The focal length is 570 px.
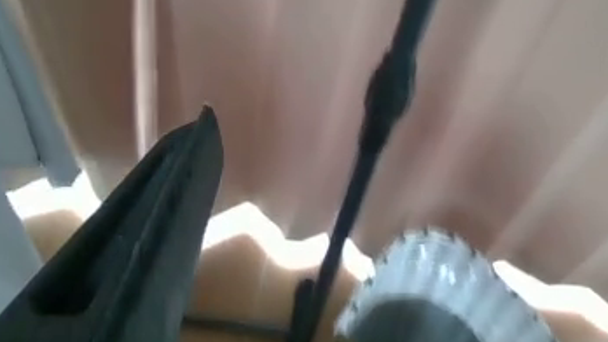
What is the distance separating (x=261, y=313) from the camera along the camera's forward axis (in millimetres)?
1027

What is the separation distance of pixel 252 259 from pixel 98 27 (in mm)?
513

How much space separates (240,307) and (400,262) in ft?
1.284

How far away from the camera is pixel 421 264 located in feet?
2.478

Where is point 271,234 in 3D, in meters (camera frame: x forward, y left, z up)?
(1.066, 0.054, -0.117)

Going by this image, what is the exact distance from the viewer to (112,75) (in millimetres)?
766

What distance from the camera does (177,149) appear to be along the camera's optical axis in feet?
0.476

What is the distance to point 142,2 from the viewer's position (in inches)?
26.17

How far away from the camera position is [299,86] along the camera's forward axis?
28.97 inches

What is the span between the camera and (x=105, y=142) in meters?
0.894

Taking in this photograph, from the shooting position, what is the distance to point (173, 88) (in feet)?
2.526

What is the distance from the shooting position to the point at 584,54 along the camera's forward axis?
2.094 feet

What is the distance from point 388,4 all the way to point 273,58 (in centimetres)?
16.4

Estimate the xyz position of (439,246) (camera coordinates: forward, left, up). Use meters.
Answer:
(0.732, -0.179, -0.100)

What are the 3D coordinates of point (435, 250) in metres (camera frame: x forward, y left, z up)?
(0.737, -0.176, -0.106)
